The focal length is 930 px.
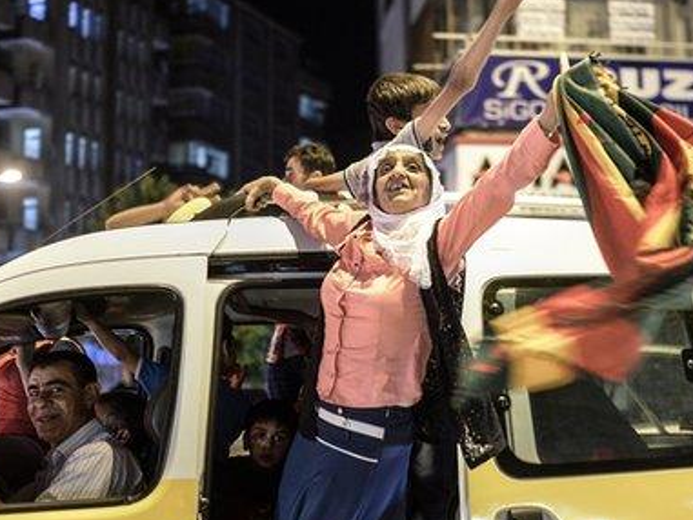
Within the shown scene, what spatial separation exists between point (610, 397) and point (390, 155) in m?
1.00

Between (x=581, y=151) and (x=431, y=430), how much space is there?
0.88 meters

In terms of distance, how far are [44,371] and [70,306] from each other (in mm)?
268

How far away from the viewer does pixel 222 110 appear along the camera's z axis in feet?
226

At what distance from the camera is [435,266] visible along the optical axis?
8.42 feet

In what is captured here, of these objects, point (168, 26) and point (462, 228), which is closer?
point (462, 228)

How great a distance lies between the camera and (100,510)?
2.68 meters

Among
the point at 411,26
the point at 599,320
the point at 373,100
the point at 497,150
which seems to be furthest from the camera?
the point at 411,26

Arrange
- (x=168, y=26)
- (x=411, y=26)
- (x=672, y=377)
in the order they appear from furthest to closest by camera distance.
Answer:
(x=168, y=26)
(x=411, y=26)
(x=672, y=377)

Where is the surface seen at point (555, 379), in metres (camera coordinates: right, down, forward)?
(0.55, 0.31, 2.45)

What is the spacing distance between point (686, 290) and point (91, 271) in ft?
5.76

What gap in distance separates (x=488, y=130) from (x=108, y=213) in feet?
31.6

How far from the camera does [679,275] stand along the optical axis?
233 centimetres

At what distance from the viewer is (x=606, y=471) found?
270cm

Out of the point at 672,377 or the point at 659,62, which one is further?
the point at 659,62

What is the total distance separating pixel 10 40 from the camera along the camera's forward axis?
4143 cm

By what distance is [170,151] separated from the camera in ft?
213

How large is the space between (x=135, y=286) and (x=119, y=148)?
53828mm

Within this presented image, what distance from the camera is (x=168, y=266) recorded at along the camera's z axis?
9.60 ft

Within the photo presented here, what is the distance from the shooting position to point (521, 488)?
8.73 ft

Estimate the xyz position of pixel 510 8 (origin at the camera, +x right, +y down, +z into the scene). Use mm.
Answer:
(518, -798, 2942)

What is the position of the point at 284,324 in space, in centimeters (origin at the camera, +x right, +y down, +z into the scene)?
(-27, 29, 417)

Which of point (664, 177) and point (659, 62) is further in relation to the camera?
point (659, 62)
